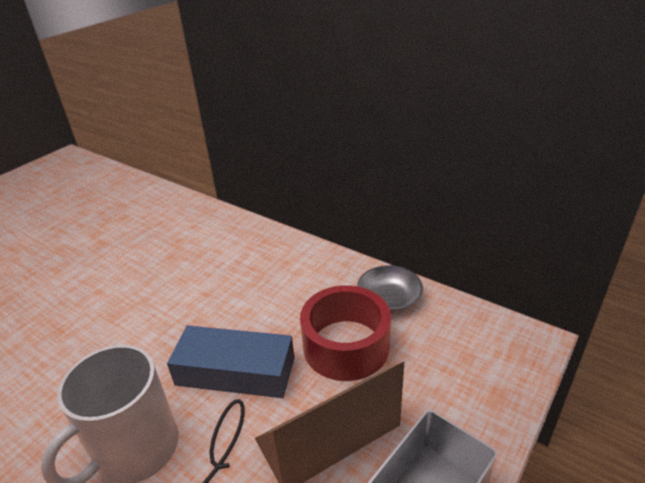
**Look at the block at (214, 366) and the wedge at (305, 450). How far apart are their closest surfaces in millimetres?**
25 mm

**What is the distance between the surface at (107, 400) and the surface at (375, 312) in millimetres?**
284 mm

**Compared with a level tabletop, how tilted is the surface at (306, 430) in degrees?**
90°

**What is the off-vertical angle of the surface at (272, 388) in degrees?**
0°

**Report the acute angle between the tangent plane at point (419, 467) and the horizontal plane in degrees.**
0°

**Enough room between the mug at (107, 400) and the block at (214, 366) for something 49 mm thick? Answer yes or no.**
no

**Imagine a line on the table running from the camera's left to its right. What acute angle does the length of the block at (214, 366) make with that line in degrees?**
10°

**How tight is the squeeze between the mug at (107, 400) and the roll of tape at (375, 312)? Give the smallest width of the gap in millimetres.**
146 mm

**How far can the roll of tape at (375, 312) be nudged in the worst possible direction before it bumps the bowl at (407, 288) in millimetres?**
6 mm

